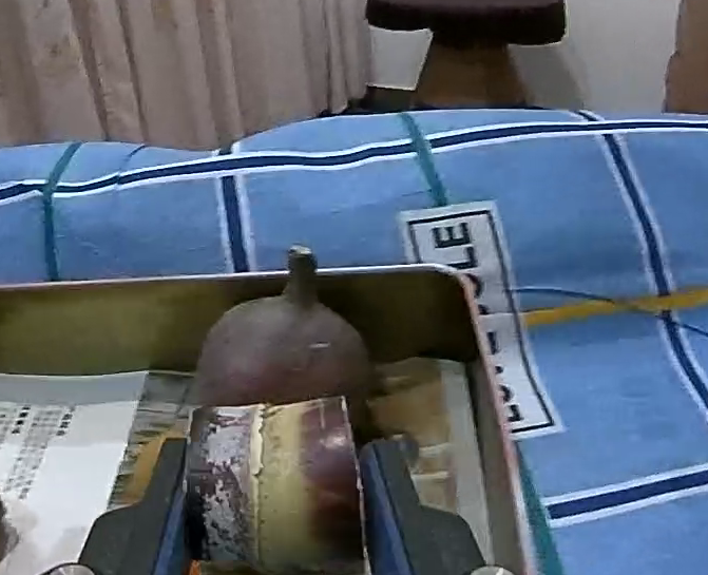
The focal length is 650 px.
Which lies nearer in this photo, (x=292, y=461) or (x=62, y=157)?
(x=292, y=461)

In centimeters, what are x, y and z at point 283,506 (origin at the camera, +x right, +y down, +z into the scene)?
(-1.1, 3.5, 9.9)

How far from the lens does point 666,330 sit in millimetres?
232

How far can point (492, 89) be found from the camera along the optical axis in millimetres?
1872

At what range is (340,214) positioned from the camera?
0.239 meters

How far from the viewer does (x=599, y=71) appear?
2.182m

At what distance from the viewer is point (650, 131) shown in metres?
0.254

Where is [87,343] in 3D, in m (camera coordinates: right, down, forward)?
(-0.097, 0.021, 0.221)

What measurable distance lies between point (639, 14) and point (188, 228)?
227.4cm

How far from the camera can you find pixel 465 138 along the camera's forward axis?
0.253 m

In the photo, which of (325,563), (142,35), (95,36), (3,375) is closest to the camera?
(325,563)

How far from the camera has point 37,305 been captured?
0.690 ft

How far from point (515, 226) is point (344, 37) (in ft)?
7.215

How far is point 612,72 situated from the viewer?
2.167 metres

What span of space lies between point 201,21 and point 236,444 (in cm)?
170.6

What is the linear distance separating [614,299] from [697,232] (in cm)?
5.0

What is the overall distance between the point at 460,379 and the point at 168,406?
0.101 metres

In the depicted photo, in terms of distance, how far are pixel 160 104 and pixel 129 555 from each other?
1.589 metres

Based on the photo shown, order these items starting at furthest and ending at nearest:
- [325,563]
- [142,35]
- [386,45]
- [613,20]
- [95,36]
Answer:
[386,45] > [613,20] > [142,35] > [95,36] > [325,563]

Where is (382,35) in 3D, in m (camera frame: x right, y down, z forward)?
(0.128, -0.974, 2.385)

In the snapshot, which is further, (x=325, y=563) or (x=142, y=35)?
(x=142, y=35)

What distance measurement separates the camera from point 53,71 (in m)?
1.170

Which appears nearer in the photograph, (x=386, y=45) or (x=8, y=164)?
(x=8, y=164)
